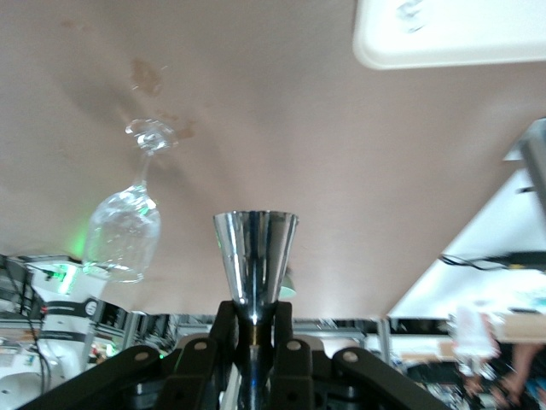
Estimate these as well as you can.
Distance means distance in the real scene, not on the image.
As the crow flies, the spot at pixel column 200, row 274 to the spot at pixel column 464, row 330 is 99.0 centimeters.
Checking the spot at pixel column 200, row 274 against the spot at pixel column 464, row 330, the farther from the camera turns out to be the spot at pixel column 464, row 330.
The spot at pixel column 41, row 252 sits 88.4 centimeters from the camera.
